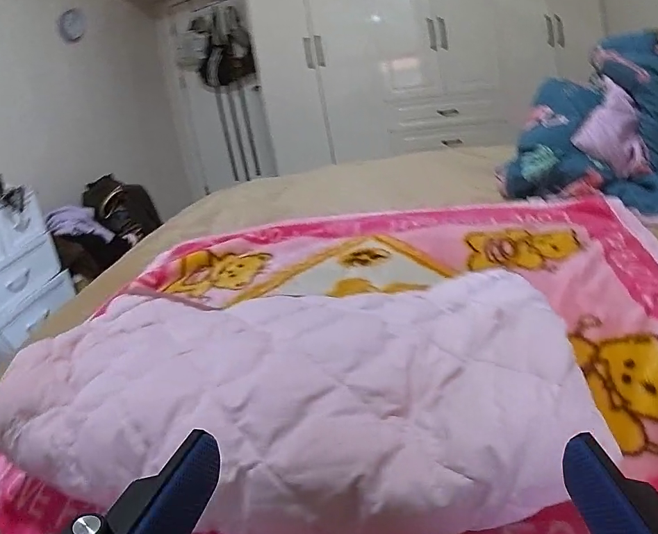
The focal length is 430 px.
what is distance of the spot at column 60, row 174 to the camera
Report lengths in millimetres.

about 2120 millimetres

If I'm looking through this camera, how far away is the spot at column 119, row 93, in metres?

about 2.682 metres

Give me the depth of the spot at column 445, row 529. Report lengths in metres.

about 0.205 metres

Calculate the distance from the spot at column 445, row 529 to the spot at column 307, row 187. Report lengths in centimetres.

about 142.4 centimetres

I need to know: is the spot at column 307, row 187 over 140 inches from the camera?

no

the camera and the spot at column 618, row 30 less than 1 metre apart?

no

